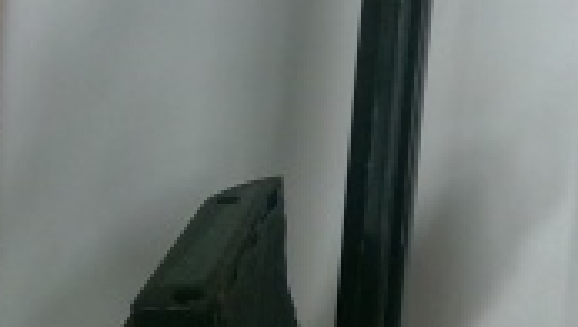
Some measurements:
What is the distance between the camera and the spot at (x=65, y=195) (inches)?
6.3

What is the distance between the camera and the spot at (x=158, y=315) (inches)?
3.0

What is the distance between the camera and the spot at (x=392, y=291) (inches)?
3.9

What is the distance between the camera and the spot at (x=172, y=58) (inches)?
6.2

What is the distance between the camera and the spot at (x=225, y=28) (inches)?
6.2

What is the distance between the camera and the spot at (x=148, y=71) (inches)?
6.2

